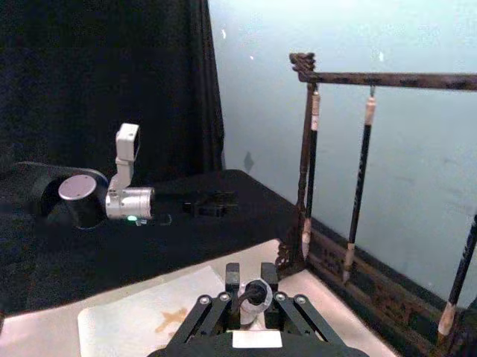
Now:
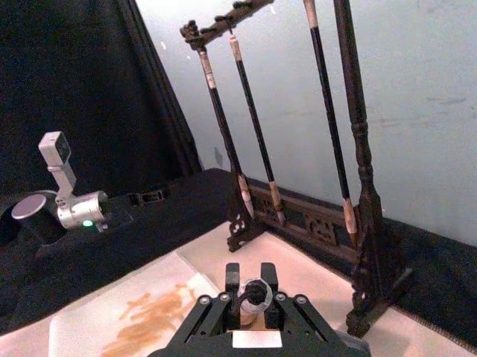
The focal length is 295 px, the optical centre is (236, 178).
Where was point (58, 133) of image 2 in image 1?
[135, 128]
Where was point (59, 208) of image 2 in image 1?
[109, 197]
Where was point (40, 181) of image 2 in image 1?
[65, 141]
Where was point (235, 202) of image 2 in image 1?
[290, 239]
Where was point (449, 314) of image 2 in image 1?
out of view
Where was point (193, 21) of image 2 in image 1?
[312, 55]
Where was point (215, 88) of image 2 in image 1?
[316, 131]
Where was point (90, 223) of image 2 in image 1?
[135, 218]
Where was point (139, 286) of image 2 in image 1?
[172, 295]
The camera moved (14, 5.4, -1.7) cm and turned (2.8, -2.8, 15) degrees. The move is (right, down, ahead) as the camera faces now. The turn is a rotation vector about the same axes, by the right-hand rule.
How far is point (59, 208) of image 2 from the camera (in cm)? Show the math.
In image 1: (109, 197)
Lens distortion: small
Without the rotation = (109, 197) rotated by (-2.8, 2.8, -15) degrees = (136, 241)
Shift in x = 136 − 59 = 77 px
Pixels from centre = 136 − 236 = -100 px
Depth = (focal length × move right − pixels from centre × move ahead) / shift = (295 × 14 − (-100) × (-1.7)) / 77 = (4130 − 170) / 77 = 3960 / 77 = 51.4 cm
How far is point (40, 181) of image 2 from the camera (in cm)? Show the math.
In image 1: (65, 141)
Lens distortion: small
Without the rotation = (65, 141) rotated by (-2.8, 2.8, -15) degrees = (82, 199)
Shift in x = 82 − 40 = 42 px
Pixels from centre = 82 − 236 = -154 px
Depth = (focal length × move right − pixels from centre × move ahead) / shift = (295 × 14 − (-154) × (-1.7)) / 42 = (4130 − 261.8) / 42 = 3868.2 / 42 = 92.1 cm
